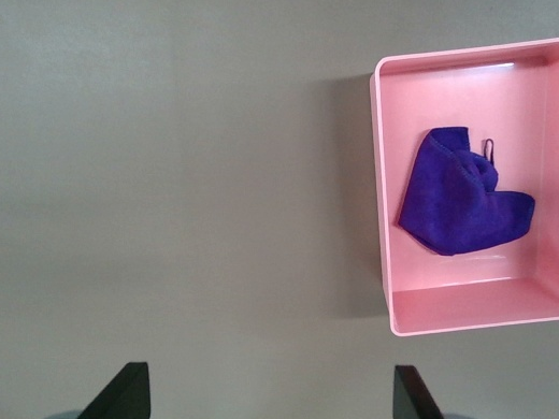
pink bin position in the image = <387, 287>
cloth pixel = <462, 194>
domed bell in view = no
